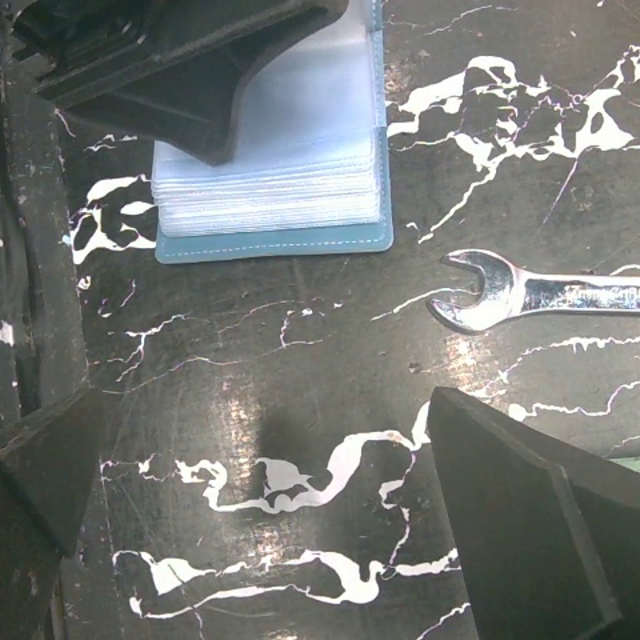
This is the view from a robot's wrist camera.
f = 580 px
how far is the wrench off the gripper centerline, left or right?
Right 0.109 m
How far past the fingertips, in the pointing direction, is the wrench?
0.076 m
